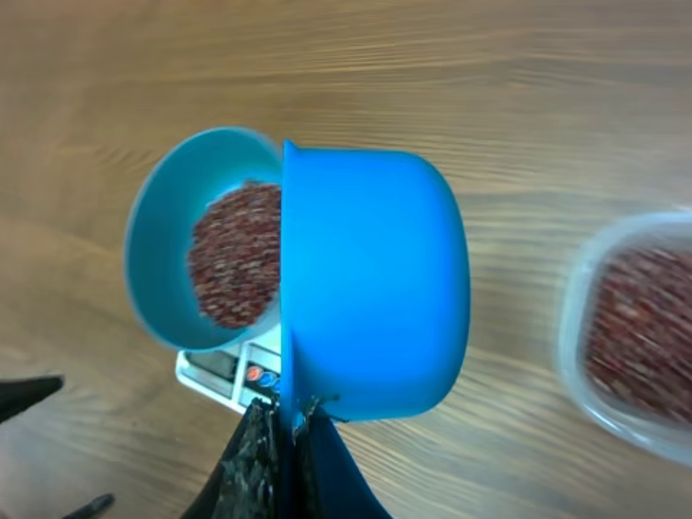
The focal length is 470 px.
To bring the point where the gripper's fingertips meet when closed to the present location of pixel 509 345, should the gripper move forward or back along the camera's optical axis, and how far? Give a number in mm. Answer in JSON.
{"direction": "forward", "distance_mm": 238}

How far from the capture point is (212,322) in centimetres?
37.5

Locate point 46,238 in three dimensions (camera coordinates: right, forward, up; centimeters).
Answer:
(-40.0, 58.7, 2.8)

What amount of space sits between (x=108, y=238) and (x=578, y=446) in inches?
19.81

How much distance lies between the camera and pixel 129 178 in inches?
21.11

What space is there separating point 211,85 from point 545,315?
0.406m

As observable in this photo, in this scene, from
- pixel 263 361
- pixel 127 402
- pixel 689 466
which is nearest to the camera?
pixel 689 466

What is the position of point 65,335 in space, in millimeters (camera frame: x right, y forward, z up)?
(-340, 534, -92)

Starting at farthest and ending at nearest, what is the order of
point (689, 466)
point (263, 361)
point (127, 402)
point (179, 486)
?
point (127, 402), point (179, 486), point (263, 361), point (689, 466)

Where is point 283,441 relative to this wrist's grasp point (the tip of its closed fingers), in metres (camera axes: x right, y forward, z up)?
(0.000, -0.019, 0.005)

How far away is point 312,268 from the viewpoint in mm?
91

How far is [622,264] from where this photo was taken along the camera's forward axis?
0.280 meters

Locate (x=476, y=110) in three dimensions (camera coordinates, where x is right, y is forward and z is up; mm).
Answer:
(100, 373, 116)

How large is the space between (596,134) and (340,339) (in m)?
0.312

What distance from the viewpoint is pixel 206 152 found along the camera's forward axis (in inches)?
14.39

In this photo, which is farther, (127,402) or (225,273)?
(127,402)

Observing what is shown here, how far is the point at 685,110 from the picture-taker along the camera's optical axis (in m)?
0.316

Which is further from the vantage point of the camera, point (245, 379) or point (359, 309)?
point (245, 379)

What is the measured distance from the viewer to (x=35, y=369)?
54.8 cm

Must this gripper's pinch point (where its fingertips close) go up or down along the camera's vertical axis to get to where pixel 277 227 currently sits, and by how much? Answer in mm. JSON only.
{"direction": "up", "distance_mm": 59}

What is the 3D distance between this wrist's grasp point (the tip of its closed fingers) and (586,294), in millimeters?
211

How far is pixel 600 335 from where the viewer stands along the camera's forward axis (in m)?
0.279

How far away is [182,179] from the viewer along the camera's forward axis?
380 mm

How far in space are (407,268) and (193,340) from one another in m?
0.285

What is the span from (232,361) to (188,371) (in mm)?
56

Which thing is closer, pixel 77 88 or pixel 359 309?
pixel 359 309

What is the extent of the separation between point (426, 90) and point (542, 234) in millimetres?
152
